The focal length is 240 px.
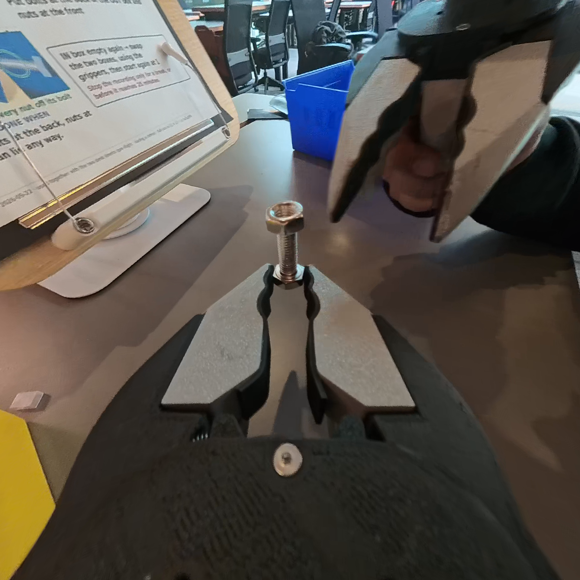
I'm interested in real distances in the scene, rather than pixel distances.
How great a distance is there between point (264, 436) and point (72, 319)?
0.212 metres

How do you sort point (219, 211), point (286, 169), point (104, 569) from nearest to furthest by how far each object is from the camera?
point (104, 569), point (219, 211), point (286, 169)

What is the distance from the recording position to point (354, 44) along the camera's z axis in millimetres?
1919

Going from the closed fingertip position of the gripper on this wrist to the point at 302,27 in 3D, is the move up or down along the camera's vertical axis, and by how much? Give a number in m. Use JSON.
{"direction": "up", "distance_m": 1.689}

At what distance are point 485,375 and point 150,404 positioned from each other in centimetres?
22.9

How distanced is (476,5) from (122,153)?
0.253 m

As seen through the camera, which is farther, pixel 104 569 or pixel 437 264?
pixel 437 264

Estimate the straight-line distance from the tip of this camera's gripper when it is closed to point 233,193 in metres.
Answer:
0.270

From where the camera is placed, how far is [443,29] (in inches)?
4.88

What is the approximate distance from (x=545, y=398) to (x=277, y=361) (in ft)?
0.652

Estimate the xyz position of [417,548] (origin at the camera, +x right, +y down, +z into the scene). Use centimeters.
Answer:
(2.1, 4.2, 3.9)

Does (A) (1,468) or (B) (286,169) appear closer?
(A) (1,468)

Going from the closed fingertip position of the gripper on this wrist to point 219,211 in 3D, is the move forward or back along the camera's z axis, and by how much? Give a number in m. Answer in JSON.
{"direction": "forward", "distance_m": 0.188}

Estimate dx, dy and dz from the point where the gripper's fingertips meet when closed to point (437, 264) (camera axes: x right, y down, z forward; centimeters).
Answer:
(16.1, -1.3, 11.3)

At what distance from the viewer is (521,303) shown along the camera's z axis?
0.756 ft

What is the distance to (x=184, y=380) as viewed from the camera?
0.070 meters

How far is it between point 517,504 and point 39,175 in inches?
13.79

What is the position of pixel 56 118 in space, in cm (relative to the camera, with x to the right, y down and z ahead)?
(-17.0, -12.5, 17.7)

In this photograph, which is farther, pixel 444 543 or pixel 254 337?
pixel 254 337

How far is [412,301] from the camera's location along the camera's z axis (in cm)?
23.5

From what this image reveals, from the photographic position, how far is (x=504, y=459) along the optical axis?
0.154 m

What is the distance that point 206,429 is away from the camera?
6.3cm

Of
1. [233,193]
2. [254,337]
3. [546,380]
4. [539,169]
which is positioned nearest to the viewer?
[254,337]

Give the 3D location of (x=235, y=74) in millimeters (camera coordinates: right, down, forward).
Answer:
(-499, -1964, 2214)

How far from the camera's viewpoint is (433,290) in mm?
243

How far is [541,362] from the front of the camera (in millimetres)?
193

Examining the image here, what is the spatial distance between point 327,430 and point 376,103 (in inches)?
7.69
